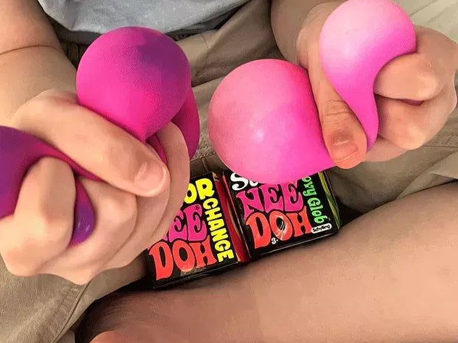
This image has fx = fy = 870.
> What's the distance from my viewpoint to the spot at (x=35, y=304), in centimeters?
53.7
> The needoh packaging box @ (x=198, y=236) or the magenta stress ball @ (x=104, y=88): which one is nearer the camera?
magenta stress ball
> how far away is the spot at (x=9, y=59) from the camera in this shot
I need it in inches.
21.3
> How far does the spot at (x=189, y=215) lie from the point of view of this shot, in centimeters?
58.4
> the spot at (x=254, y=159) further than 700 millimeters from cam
Nope.
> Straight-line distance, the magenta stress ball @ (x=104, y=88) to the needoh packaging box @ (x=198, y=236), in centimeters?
23.0
